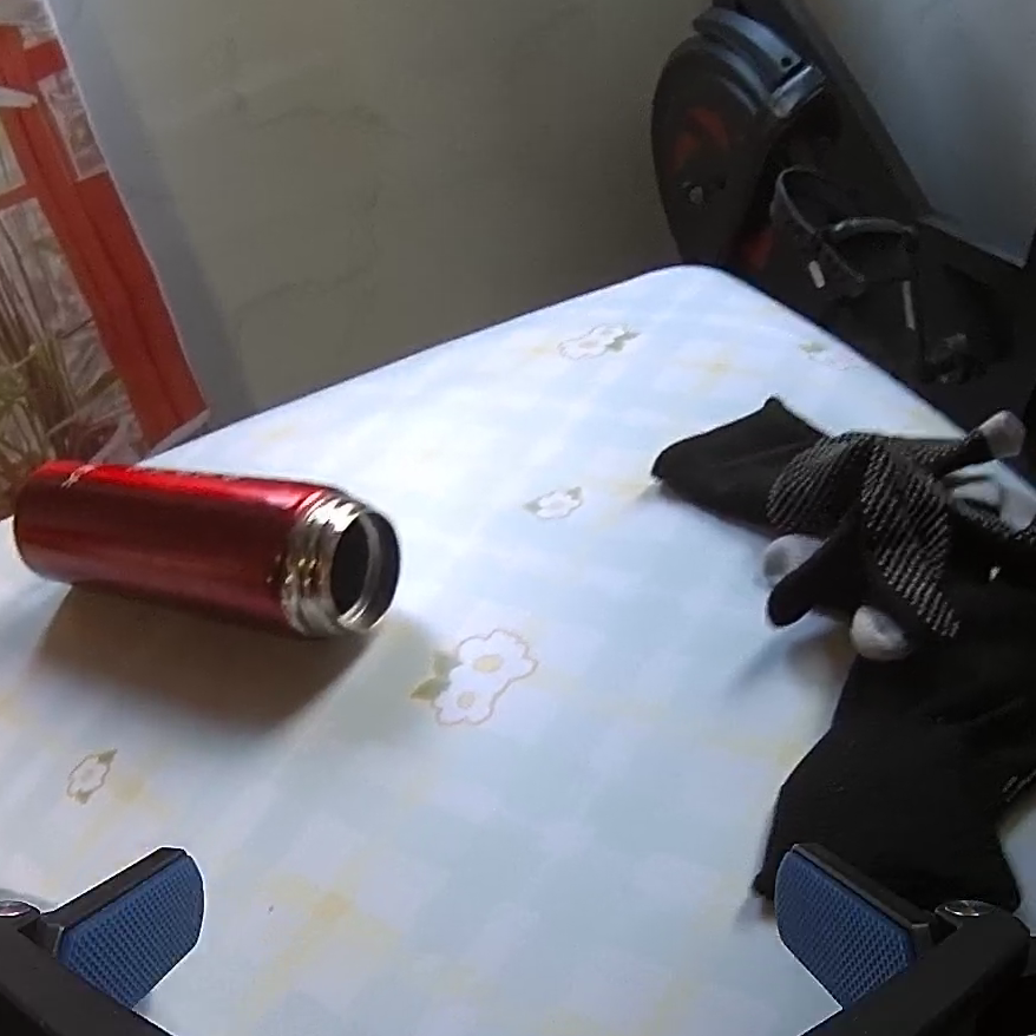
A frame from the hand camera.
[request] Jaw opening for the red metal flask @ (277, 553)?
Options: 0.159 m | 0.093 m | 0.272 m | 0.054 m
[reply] 0.054 m
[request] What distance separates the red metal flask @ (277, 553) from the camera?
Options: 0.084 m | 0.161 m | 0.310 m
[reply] 0.310 m
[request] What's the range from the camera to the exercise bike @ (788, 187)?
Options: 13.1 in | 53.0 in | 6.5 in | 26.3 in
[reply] 26.3 in
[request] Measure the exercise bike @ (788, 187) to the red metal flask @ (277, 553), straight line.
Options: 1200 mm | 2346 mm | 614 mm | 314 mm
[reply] 614 mm
